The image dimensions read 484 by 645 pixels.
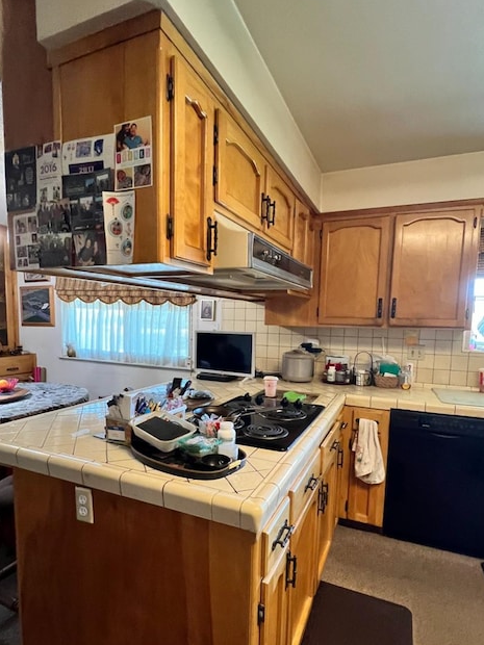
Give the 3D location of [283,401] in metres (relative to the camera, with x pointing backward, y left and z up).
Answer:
(-2.06, -0.24, -0.46)

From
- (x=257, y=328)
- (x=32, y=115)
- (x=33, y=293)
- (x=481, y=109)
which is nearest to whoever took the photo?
(x=32, y=115)

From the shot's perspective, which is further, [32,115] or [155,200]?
[32,115]

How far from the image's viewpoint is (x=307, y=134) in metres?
2.28

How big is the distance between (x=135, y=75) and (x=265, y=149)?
85 centimetres

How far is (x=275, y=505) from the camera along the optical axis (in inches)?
38.1

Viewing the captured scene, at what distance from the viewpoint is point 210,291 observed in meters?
2.39

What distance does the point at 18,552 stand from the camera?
1.24m

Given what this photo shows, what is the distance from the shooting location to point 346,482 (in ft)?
7.61

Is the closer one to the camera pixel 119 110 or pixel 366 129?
pixel 119 110

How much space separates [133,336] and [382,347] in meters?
2.47

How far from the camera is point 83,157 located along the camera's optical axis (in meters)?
1.22

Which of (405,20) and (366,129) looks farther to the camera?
(366,129)

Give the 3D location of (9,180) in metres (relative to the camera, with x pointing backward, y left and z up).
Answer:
(-1.34, 0.81, 0.48)

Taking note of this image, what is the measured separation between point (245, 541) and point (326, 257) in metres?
2.18

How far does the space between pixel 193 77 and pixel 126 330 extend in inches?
119

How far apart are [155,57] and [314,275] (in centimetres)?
186

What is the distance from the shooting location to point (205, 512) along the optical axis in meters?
0.90

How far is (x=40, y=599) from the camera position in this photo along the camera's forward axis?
121cm

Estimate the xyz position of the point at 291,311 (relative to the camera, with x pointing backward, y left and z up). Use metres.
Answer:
(-2.79, -0.38, 0.07)

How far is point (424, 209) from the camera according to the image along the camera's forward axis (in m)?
2.49

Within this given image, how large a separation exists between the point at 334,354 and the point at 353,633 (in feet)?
5.90

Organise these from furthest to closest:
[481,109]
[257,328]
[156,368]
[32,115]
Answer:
1. [156,368]
2. [257,328]
3. [481,109]
4. [32,115]
